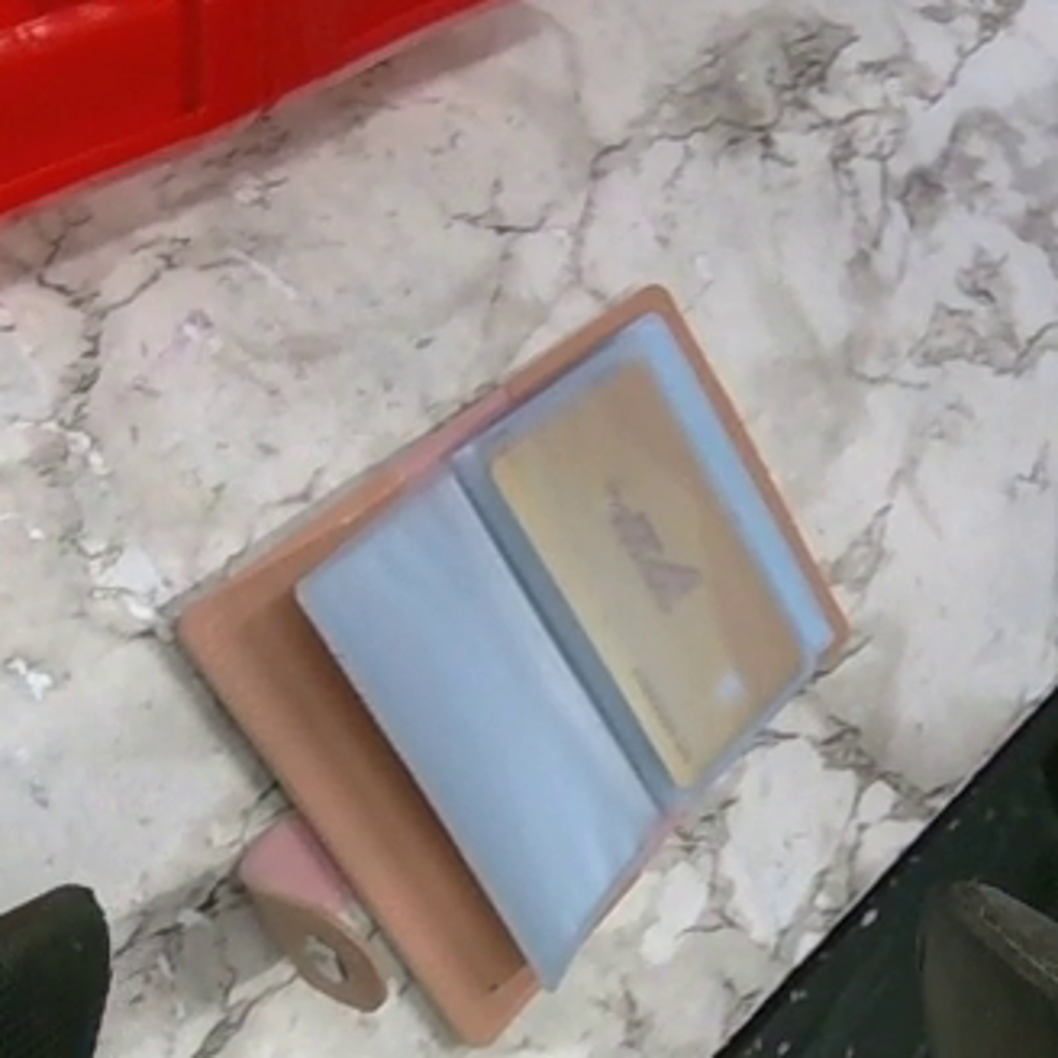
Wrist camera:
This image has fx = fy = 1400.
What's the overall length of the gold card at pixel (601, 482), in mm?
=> Approx. 85 mm
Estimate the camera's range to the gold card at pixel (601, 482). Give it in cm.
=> Approx. 31.3 cm
